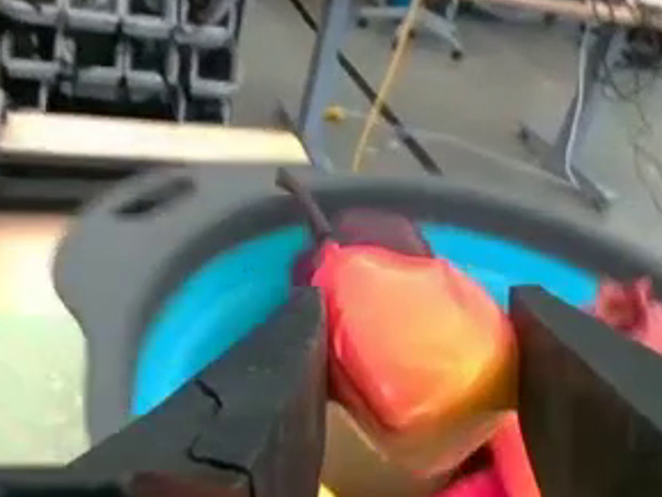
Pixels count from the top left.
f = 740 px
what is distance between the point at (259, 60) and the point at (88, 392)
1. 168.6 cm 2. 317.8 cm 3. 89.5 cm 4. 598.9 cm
2
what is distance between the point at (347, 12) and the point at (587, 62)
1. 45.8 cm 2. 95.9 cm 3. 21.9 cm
2
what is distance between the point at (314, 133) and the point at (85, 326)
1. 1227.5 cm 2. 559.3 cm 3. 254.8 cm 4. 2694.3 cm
3
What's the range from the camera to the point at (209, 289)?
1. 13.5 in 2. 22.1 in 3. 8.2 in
3
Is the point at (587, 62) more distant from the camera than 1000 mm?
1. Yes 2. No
1
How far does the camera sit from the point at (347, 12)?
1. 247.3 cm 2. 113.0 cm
1
